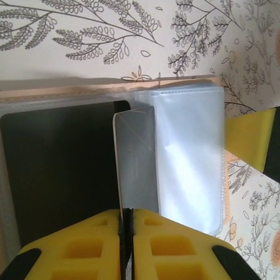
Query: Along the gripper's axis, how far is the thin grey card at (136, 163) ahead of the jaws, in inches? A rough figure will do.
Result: 1 in
